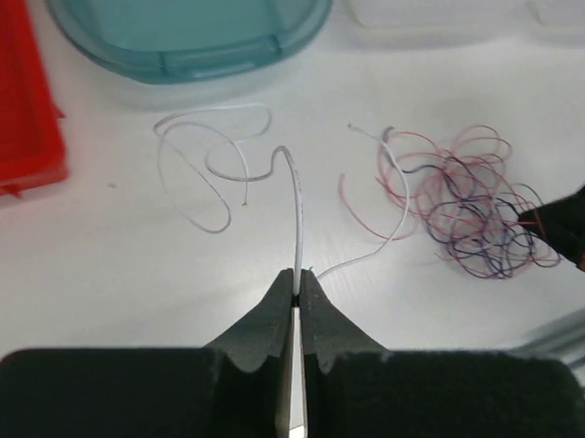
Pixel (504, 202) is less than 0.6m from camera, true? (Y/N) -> Y
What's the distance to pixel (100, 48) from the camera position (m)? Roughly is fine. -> ~0.33m
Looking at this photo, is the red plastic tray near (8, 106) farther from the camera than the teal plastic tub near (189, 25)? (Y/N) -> N
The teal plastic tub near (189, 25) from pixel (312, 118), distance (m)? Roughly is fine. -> ~0.17m
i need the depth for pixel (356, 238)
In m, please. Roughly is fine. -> ~0.42m
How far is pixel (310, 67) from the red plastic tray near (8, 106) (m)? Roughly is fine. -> ~0.31m
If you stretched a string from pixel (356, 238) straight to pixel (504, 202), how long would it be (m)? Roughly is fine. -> ~0.19m
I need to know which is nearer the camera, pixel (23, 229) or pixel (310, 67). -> pixel (23, 229)
